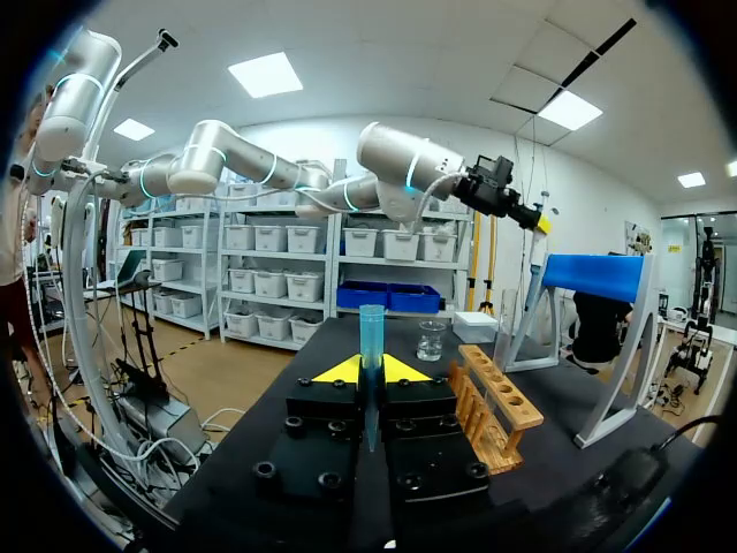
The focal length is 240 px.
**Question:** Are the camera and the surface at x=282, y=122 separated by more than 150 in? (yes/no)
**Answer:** No

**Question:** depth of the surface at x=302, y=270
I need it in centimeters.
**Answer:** 249.3 cm

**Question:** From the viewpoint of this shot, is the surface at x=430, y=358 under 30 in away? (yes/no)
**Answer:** Yes

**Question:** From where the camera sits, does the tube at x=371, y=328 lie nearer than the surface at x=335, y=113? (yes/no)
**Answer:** Yes

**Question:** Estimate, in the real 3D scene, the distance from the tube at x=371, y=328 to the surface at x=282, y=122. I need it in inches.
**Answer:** 127.0 in

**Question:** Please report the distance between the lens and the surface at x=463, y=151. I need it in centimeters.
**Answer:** 240.0 cm

